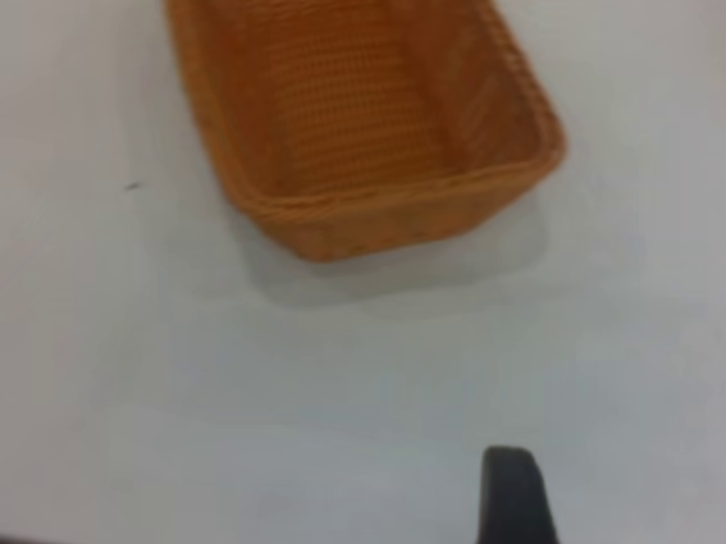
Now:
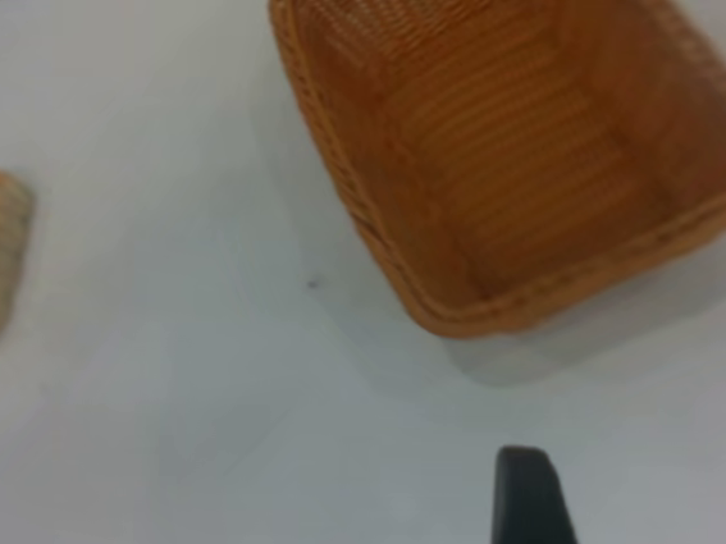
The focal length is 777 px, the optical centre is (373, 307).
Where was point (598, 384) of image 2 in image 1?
[371, 326]
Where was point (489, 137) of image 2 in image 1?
[332, 107]
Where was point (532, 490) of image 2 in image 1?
on the gripper
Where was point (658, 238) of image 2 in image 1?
[452, 181]
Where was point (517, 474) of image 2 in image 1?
on the gripper
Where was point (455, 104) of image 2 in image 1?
[309, 73]
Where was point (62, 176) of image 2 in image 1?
out of view
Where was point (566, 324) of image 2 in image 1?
[357, 273]
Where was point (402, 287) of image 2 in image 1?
[226, 175]
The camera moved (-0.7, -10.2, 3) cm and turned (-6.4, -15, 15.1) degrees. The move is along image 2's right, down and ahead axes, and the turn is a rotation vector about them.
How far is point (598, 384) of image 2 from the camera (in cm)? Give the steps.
In image 1: (371, 326)
Lens distortion: small
Corrected for the turn = (371, 326) rotated by (6.4, 15, -15.1) degrees = (571, 211)
Disparity in y = 211 - 384 = -173 px
Pixels from centre = 211 - 307 = -96 px
Depth = (focal length * move down - pixels from centre * move ahead) / disparity = (777 * (-10.2) - (-96) * 3) / (-173) = (-7925.4 - (-288)) / (-173) = -7637.4 / (-173) = 44.1 cm
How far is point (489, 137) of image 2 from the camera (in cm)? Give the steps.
In image 1: (332, 107)
Lens distortion: small
Corrected for the turn = (332, 107) rotated by (6.4, 15, -15.1) degrees = (472, 0)
Disparity in y = 0 - 137 = -137 px
Pixels from centre = 0 - 307 = -307 px
Depth = (focal length * move down - pixels from centre * move ahead) / disparity = (777 * (-10.2) - (-307) * 3) / (-137) = (-7925.4 - (-921)) / (-137) = -7004.4 / (-137) = 51.1 cm
